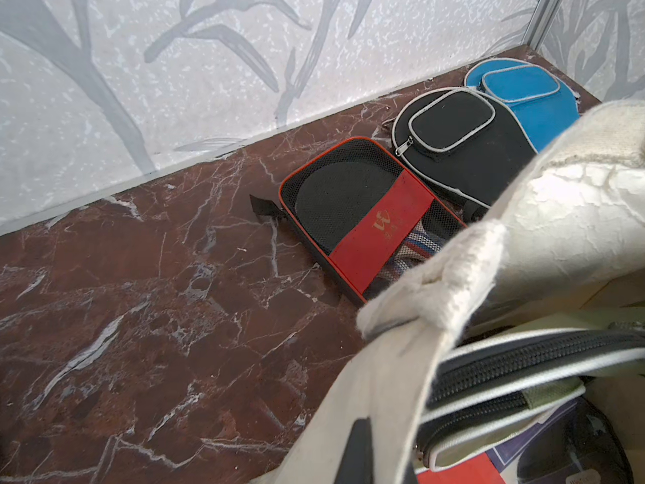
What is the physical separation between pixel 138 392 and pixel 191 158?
30.2 centimetres

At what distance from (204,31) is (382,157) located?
259 millimetres

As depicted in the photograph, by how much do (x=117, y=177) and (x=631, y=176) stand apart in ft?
1.863

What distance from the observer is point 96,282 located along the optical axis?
42.4cm

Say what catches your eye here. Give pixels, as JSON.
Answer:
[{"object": "red-edged mesh paddle case", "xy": [354, 208]}]

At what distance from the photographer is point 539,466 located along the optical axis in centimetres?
25.8

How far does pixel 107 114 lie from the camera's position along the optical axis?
45.5 centimetres

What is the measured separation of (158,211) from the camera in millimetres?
474

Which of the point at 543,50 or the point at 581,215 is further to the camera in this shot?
the point at 543,50

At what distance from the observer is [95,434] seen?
13.55 inches

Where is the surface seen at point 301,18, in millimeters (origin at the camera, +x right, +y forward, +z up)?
(-24, 476, 288)

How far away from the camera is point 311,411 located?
33.7 centimetres

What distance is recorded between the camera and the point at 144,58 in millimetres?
431

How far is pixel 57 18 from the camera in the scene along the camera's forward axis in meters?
0.376

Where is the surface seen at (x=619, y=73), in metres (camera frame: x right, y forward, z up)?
(0.590, 0.583, 0.316)

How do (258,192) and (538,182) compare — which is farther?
(258,192)

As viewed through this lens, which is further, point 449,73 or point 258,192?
point 449,73

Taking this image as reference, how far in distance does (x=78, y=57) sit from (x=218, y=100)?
150mm
